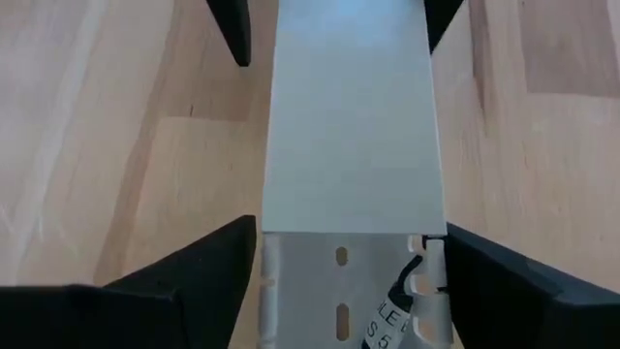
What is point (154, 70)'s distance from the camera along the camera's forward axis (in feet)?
0.521

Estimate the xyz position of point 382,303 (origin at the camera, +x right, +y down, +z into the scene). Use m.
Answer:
(0.018, 0.033, 0.081)

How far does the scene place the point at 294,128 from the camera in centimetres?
9.0

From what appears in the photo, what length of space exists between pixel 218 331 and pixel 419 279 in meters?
0.052

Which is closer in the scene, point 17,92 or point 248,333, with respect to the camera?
point 248,333

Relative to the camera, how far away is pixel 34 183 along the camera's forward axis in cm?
14.5

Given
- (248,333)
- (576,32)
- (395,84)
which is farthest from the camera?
(576,32)

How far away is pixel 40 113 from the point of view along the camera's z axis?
0.507ft

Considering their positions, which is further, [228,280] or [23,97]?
[23,97]

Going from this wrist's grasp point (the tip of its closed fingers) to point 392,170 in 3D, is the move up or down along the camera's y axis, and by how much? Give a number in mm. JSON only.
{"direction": "up", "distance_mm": 21}

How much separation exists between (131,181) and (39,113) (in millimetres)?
64

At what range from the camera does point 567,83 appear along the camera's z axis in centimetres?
14.8

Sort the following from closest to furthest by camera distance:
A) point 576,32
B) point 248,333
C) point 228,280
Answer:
point 228,280, point 248,333, point 576,32

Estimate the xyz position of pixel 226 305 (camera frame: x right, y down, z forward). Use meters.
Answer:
(-0.021, 0.031, 0.075)

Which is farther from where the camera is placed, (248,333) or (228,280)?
(248,333)

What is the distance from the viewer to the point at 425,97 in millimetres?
94

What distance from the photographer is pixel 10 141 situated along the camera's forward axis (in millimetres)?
151

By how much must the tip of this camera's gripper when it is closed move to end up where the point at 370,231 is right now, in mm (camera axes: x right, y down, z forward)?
(5, -5, -29)

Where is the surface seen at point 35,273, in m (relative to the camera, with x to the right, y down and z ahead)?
(-0.120, 0.042, 0.134)

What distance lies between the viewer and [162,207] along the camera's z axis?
140 millimetres

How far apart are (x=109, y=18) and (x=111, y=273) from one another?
0.441 ft

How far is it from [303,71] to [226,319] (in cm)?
7.3

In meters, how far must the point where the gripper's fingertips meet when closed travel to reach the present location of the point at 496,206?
0.074

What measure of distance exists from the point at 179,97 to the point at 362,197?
11.5 cm

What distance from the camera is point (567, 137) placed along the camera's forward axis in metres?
0.141

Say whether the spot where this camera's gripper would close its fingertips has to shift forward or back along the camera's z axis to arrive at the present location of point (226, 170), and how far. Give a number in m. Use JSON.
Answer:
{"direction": "forward", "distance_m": 0.034}

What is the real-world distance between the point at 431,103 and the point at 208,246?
0.244 feet
